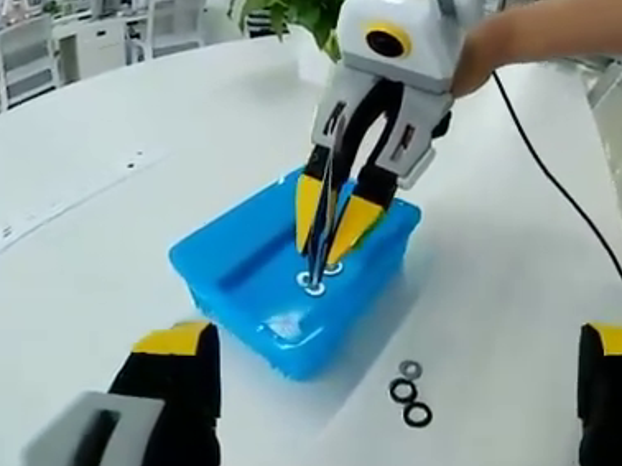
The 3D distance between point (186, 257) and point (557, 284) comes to 12.7 inches.
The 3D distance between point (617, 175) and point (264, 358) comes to 127.0 inches.
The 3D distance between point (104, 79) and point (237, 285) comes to 31.7 inches.
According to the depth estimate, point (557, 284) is 10.6 inches from the camera.
